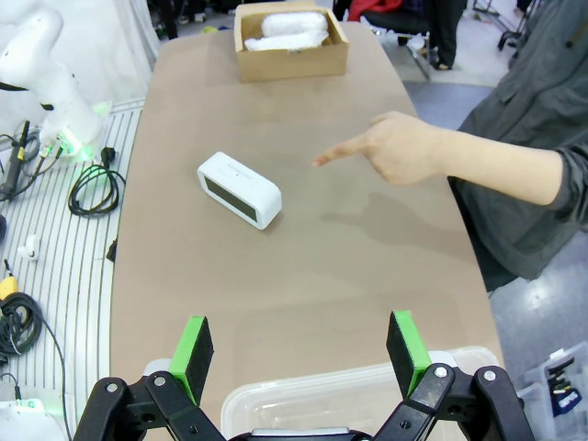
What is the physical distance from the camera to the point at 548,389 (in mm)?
1109

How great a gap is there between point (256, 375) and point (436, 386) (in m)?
0.384

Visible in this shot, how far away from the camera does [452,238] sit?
0.522m

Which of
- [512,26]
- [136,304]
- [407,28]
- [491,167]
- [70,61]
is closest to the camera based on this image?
[491,167]

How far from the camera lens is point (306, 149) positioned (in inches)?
24.02

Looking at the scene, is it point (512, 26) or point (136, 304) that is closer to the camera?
point (136, 304)

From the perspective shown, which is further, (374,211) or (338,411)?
(374,211)

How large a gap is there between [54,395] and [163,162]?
53.6 centimetres

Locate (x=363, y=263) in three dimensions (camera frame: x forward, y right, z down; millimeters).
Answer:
(505, 105, 55)

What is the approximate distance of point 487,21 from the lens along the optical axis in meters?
2.710

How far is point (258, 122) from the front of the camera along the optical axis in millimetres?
645

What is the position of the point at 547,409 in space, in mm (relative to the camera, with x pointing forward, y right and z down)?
(1015, 1122, 809)

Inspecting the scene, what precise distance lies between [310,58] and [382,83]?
0.178 m

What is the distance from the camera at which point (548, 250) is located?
1.810ft

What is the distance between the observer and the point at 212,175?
0.495m

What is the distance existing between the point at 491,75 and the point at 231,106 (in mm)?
2521

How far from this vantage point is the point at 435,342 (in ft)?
1.453

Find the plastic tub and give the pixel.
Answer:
[367,380]
